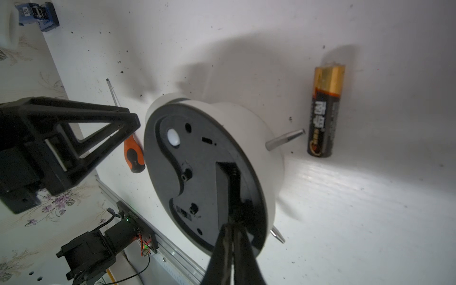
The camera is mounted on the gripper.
1. If this image were mirrored top-to-bottom, would the battery near (326, 111) then be to the right or left of the orange-handled screwdriver near (133, 155)? Return JSON.
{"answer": "right"}
2. Is the orange-handled screwdriver near (133, 155)'s center x pixel coordinate greater than the battery near (326, 111)'s? Return JSON.
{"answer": "no"}
